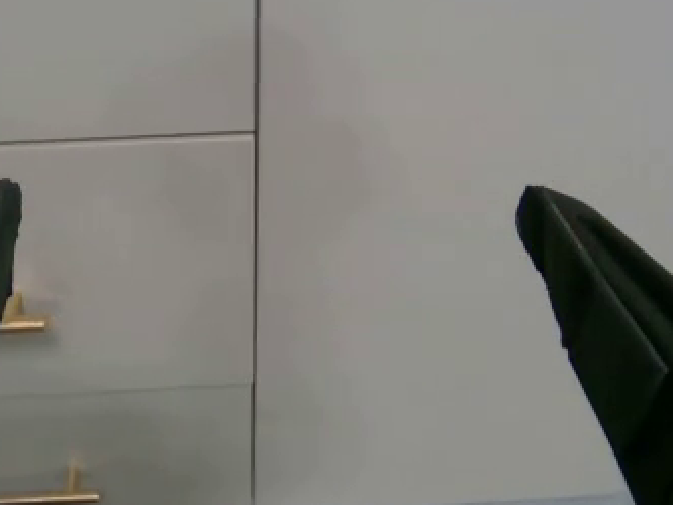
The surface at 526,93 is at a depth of 35 centimeters.
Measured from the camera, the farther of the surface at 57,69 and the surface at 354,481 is the surface at 354,481.
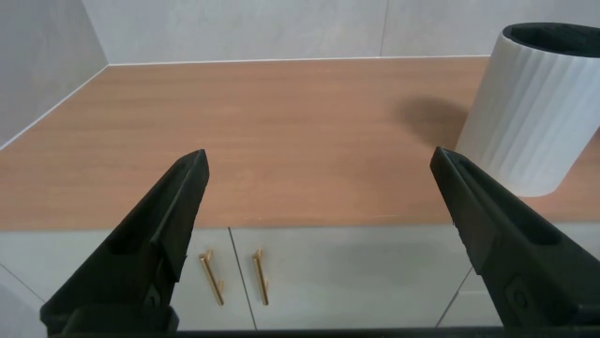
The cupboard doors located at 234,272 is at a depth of 53 centimeters.
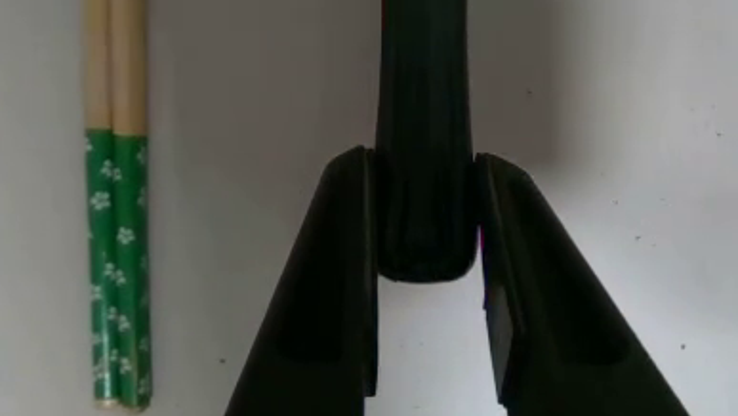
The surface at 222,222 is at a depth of 17 centimeters.
